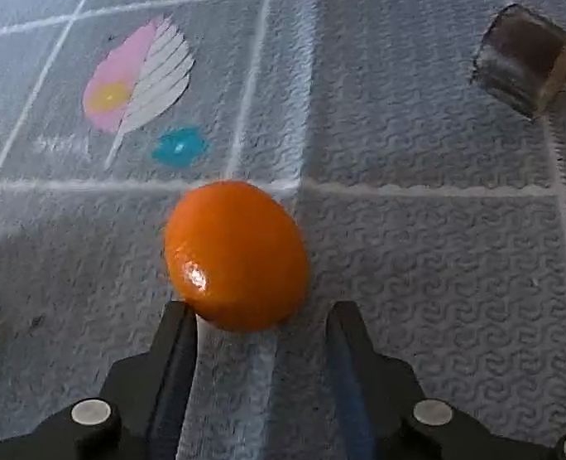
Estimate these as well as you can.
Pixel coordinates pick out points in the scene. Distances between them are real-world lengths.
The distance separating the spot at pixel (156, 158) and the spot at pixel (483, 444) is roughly 14 centimeters.
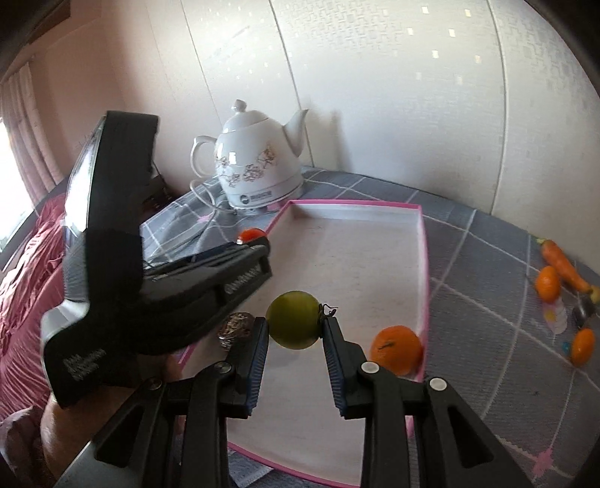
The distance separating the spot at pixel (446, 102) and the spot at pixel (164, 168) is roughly 208 centimeters.
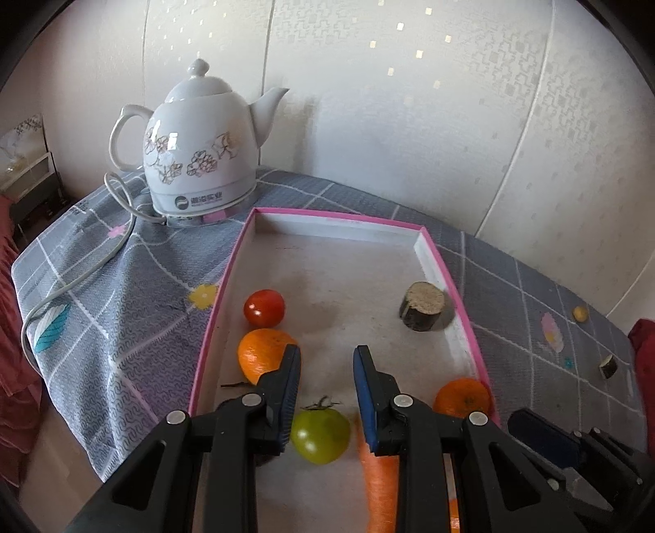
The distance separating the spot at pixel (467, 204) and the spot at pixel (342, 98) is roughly 24 centimeters.
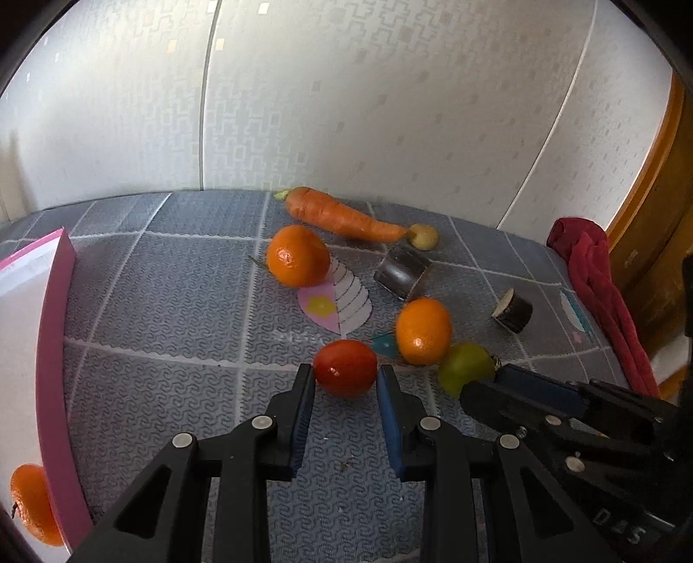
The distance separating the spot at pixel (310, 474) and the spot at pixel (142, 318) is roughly 13 centimeters.
